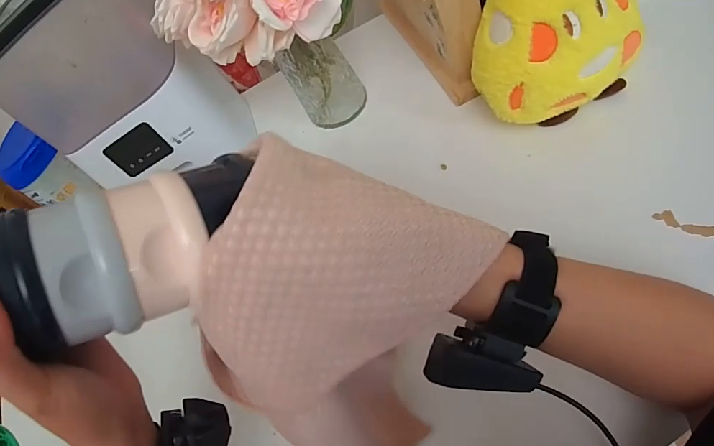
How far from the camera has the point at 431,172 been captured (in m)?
0.43

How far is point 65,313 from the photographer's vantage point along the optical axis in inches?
6.26

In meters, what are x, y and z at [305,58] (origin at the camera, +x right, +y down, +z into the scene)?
(-0.051, -0.166, 0.425)

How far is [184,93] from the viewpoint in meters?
0.40

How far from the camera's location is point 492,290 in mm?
222

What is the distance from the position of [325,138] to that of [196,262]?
324mm

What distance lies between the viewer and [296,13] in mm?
316

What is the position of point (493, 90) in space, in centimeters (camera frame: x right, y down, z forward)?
(12.3, -11.5, 37.0)

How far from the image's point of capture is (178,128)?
40.7cm

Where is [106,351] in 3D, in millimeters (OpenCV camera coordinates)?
(-136, 75, 210)

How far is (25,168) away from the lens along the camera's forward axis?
40.4 centimetres

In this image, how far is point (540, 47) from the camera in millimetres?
328

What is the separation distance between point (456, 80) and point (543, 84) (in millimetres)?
122

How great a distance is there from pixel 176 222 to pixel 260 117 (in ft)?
1.28

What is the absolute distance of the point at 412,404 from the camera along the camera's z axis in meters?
0.34
